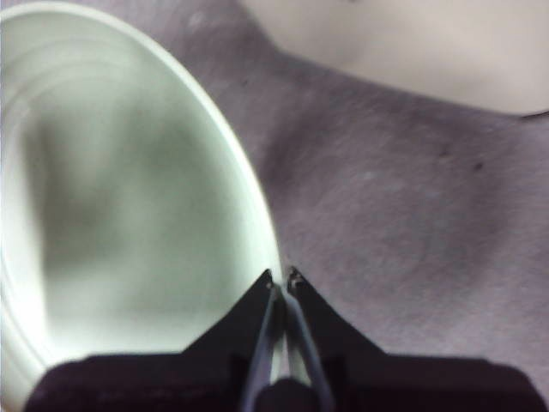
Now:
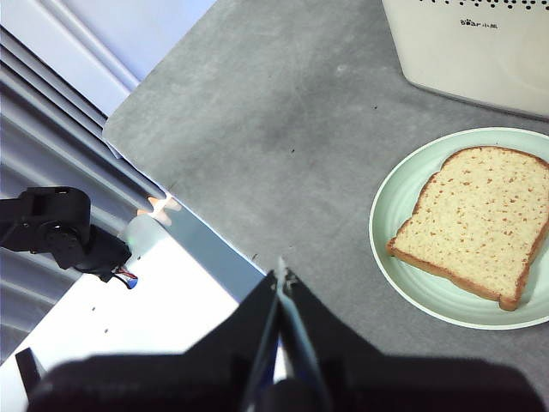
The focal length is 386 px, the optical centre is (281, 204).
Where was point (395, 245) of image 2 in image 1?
hidden
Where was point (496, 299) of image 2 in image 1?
hidden
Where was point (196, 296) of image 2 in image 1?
hidden
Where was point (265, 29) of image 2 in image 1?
out of view
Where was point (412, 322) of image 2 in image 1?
hidden
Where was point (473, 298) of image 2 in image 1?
hidden
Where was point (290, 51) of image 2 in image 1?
out of view
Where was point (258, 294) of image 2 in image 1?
on the gripper
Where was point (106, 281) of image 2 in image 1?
out of view
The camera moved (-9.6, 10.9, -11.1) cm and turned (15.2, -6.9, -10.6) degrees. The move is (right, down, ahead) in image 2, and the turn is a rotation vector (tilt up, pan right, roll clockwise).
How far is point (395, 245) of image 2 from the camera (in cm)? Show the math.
In image 1: hidden, so can't triangulate
Estimated depth: about 36.8 cm
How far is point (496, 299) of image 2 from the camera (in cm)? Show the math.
In image 1: hidden, so can't triangulate
Estimated depth: about 31.8 cm
